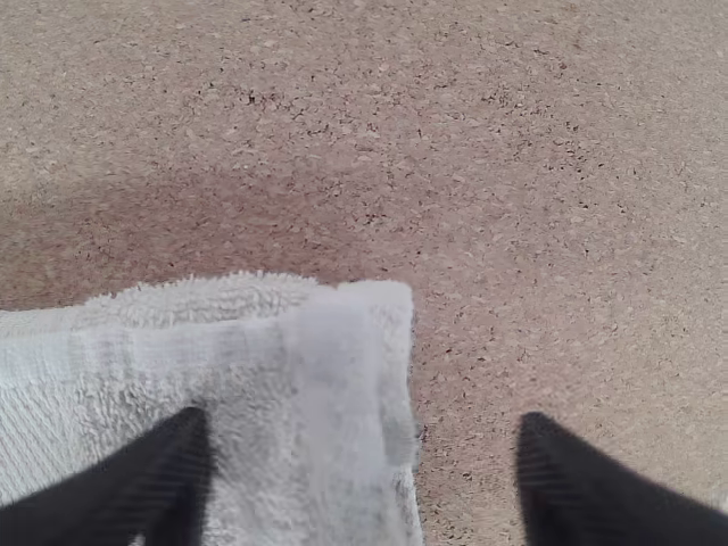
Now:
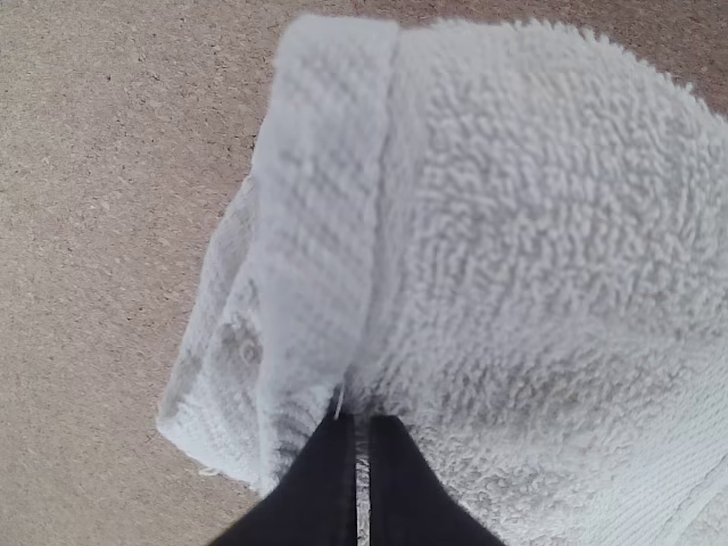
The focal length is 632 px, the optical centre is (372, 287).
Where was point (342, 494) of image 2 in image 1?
on the gripper
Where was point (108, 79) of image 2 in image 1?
out of view
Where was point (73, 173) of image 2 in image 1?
out of view
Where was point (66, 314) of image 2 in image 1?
out of view
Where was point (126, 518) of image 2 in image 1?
out of view
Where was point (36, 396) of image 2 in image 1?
out of view
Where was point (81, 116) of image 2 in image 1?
out of view
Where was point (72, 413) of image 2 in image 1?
out of view
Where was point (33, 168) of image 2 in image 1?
out of view
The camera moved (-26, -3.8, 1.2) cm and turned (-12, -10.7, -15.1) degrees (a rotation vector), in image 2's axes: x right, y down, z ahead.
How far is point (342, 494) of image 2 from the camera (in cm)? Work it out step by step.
Match in image 1: it moves with the camera, so can't triangulate
Depth ≈ 6.9 cm
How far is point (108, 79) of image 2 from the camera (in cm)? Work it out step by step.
Match in image 1: out of view, so can't triangulate
Depth ≈ 12.6 cm
